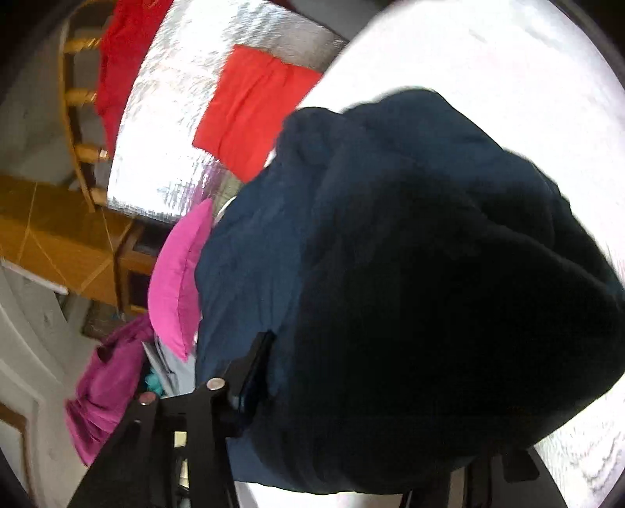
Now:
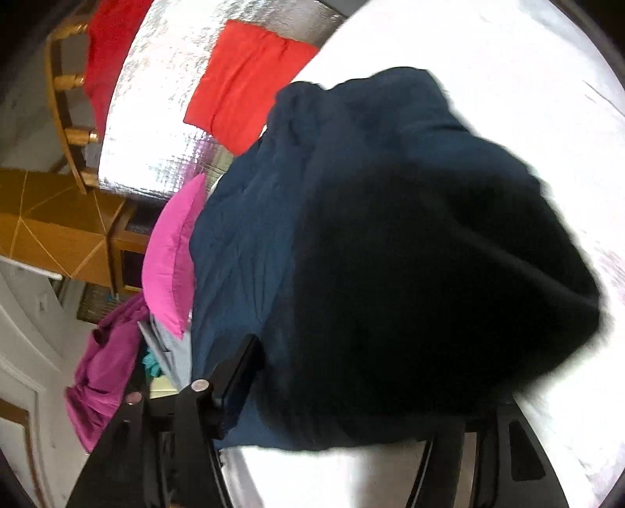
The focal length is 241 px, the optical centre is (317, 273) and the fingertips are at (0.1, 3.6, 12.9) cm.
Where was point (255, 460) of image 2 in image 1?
[258, 490]
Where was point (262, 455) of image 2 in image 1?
[265, 489]
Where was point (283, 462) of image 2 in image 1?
[286, 494]
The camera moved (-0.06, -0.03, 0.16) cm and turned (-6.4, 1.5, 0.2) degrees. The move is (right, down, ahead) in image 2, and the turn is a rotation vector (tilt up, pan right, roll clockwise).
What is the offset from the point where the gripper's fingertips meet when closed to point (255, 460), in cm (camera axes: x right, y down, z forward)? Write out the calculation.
Match in image 1: (258, 490)
Lens distortion: too large to triangulate
Estimated depth ≈ 23.3 cm
Right of the camera ≈ -8.0 cm
Down from the camera ≈ 24.0 cm
Offset = (right, down, depth) - fingertips = (-8.0, 24.0, 23.3) - (0.1, 3.6, 12.9) = (-8.1, 20.4, 10.4) cm
Between the fingers? no
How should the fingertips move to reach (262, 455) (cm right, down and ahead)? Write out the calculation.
Match in image 1: (265, 489)
Lens distortion: too large to triangulate
Estimated depth ≈ 22.0 cm
Right of the camera ≈ -6.5 cm
Down from the camera ≈ 21.5 cm
Offset = (right, down, depth) - fingertips = (-6.5, 21.5, 22.0) - (0.1, 3.6, 12.9) = (-6.6, 17.9, 9.1) cm
Between the fingers? no
